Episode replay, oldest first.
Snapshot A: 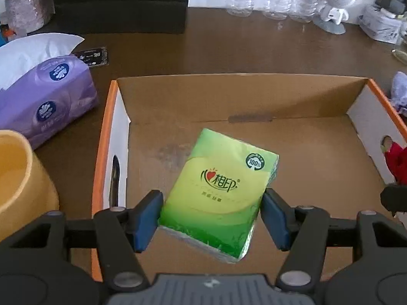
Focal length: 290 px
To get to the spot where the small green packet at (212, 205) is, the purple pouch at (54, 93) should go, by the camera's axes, 17.7 centimeters to the right, 7.7 centimeters down and 13.9 centimeters back.
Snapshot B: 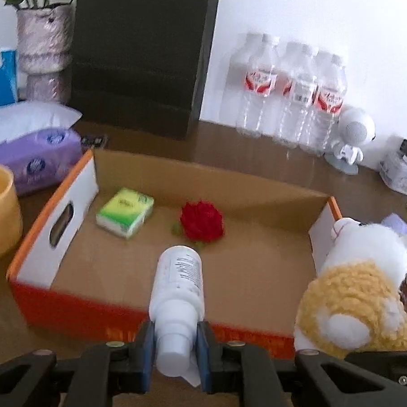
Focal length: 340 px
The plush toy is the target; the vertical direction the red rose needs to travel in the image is down.
